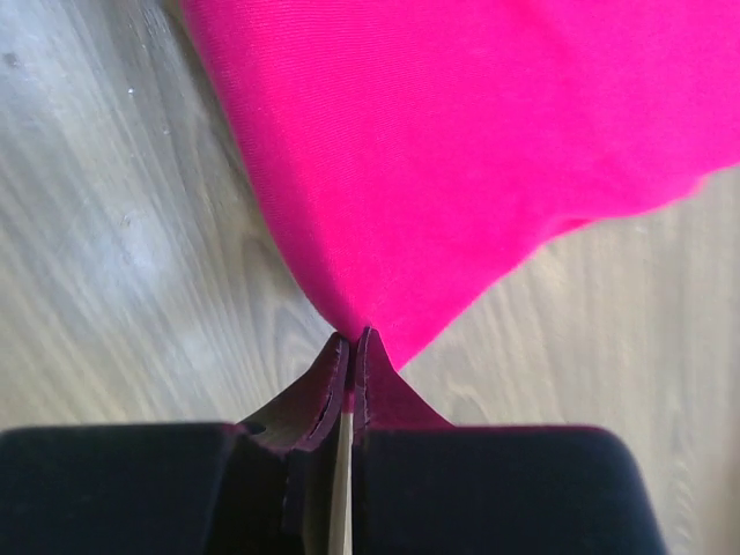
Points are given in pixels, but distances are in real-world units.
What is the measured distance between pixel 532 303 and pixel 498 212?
0.187 ft

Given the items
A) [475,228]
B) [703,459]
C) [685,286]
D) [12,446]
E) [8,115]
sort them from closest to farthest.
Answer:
[12,446] < [8,115] < [475,228] < [685,286] < [703,459]

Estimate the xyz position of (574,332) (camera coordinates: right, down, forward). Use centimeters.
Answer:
(11.1, 2.8, 25.0)

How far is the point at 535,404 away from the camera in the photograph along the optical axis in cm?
26.0

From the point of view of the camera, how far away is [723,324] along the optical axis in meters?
0.284

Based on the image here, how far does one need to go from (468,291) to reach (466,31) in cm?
11.1

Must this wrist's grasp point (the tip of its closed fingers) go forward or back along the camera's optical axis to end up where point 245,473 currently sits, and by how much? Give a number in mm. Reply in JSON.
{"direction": "back", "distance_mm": 112}

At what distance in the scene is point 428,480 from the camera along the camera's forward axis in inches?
1.23

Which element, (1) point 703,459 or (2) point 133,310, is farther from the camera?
(1) point 703,459

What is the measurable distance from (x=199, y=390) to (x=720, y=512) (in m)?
0.409

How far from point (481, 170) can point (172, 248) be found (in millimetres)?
131

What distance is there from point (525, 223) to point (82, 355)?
198 millimetres

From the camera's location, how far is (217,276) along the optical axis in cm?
18.6

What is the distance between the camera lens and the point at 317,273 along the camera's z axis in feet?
0.620

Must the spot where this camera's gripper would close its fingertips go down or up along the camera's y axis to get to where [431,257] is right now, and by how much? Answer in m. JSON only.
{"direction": "up", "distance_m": 0.030}

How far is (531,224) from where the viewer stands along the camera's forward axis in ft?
0.704

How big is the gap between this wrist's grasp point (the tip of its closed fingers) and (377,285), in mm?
55

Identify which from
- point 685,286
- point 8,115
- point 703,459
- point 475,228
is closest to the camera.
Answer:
point 8,115

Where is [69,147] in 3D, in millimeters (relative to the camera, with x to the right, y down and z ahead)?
(-105, -46, 157)

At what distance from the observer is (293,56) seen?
0.528 feet

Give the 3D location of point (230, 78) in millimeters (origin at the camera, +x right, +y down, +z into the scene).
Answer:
(-50, -71, 159)

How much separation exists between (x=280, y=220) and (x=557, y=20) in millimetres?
135

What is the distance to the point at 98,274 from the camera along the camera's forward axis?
17.3cm

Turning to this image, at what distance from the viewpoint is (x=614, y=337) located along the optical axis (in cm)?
26.0

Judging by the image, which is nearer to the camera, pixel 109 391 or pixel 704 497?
pixel 109 391

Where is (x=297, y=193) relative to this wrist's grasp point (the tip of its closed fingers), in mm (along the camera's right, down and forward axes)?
(-24, -53, 29)

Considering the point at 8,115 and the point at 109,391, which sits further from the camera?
the point at 109,391
